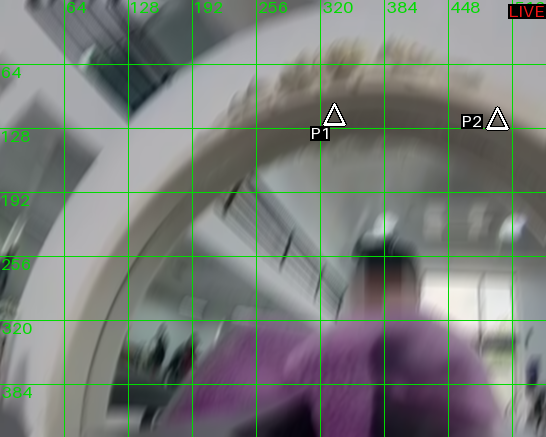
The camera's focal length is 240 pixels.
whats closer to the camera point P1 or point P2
point P2
